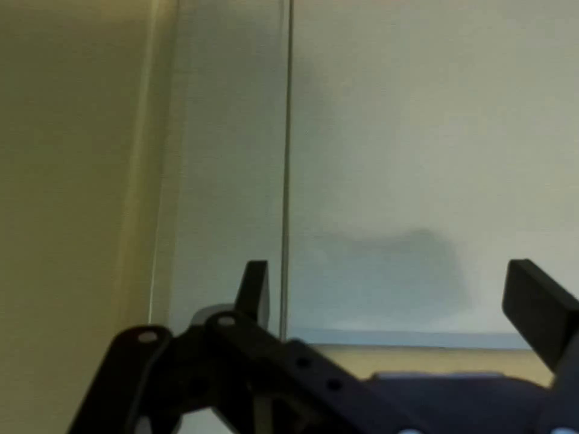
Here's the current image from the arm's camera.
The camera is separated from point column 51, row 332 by 9 inches.
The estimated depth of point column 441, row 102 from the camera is 9 inches.
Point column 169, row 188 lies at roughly 9 inches from the camera.
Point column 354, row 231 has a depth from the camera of 8 inches.
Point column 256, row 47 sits 10 inches from the camera.
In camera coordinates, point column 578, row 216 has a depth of 8 inches.
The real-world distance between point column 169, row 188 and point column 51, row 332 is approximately 4 inches.
